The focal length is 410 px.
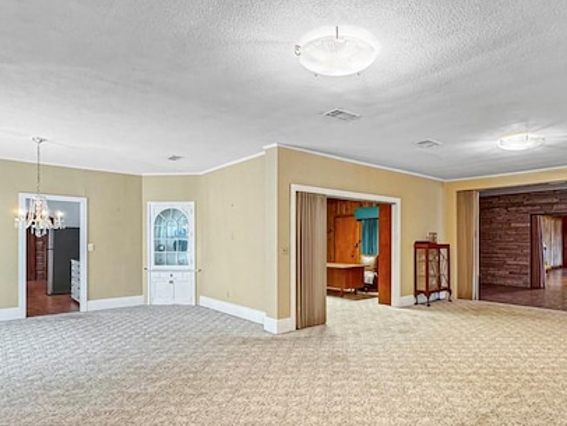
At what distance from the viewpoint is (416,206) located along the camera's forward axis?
26.8ft

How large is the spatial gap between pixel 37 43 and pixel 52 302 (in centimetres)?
794

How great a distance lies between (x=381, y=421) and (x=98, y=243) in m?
6.88

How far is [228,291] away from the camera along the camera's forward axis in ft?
24.7

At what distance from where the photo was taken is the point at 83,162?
303 inches

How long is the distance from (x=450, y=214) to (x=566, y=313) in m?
3.04

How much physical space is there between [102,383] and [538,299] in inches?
331

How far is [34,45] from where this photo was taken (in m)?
3.09

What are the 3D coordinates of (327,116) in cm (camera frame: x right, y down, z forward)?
(50, -103, 448)

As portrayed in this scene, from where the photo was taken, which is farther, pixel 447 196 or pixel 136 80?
pixel 447 196

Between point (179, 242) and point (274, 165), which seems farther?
point (179, 242)

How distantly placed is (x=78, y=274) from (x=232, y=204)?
3.57m

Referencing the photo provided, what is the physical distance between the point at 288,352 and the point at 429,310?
11.8 feet

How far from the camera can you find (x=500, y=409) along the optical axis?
2981mm

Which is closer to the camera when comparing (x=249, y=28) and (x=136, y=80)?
(x=249, y=28)

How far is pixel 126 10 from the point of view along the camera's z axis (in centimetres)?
255

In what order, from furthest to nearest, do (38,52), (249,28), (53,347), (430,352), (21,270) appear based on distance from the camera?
(21,270), (53,347), (430,352), (38,52), (249,28)

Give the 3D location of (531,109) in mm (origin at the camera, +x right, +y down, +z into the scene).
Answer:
(2510, -1042, 3927)

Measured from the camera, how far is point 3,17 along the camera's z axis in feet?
8.95

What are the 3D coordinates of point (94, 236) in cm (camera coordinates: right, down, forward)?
(-352, 48, 825)

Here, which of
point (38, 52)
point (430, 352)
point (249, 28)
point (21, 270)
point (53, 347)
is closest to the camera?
point (249, 28)

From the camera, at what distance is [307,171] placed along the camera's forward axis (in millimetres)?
6189

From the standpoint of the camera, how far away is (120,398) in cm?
361
